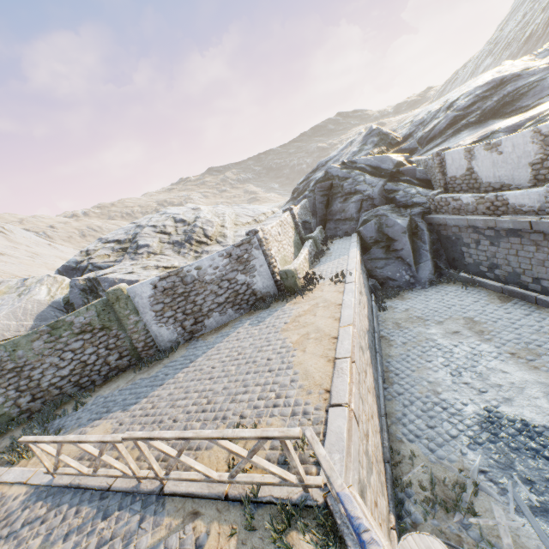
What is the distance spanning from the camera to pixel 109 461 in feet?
18.0

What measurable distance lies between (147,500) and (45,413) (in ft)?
25.4

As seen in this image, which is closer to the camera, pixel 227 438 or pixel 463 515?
pixel 227 438

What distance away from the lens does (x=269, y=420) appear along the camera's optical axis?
5.72m

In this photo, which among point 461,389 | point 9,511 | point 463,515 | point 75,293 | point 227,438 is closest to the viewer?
point 227,438

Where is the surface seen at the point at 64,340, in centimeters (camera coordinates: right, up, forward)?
(-785, -246, 1027)

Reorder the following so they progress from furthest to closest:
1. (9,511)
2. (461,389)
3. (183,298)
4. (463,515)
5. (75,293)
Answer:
(75,293)
(183,298)
(461,389)
(9,511)
(463,515)

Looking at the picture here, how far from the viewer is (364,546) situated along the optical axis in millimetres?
2342

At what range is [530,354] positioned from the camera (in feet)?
28.7

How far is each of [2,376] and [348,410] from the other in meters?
12.2

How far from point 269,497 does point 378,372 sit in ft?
23.0

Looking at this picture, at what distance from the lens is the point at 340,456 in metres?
4.30

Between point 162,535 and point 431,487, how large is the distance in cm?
590

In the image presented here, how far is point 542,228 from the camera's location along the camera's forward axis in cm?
976

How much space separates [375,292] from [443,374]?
24.2 feet

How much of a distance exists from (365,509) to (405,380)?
6914 mm

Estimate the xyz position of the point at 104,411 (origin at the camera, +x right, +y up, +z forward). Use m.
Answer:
(-5.38, -4.33, 8.68)

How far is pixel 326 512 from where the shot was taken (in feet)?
12.4

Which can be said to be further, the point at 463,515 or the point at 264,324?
the point at 264,324

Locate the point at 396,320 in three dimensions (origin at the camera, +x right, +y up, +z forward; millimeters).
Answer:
(5873, -2205, 13188)

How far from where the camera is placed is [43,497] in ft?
20.1

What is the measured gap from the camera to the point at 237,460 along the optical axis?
511 cm

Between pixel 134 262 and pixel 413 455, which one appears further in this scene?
pixel 134 262
